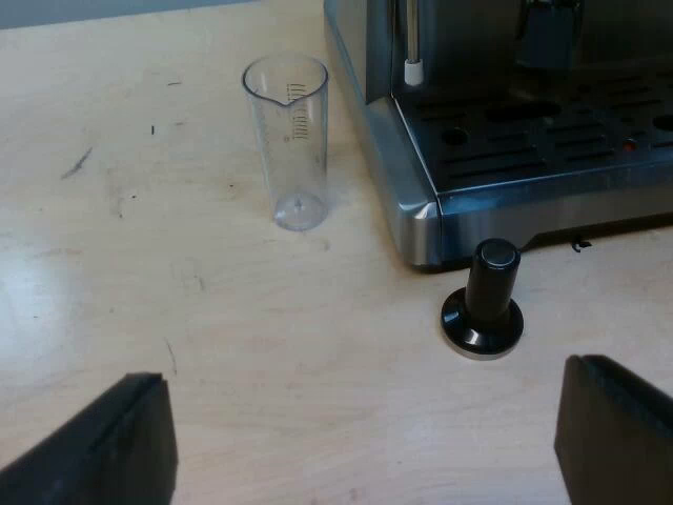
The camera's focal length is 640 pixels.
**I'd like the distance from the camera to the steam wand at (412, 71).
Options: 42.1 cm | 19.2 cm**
42.1 cm

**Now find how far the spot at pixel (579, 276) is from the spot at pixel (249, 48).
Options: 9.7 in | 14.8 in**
14.8 in

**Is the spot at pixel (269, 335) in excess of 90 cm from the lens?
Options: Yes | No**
No

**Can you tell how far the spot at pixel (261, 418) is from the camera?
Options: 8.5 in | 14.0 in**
14.0 in

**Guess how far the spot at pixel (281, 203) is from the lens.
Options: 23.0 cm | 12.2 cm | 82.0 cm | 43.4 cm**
43.4 cm

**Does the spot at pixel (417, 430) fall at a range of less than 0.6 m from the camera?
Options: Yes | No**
Yes

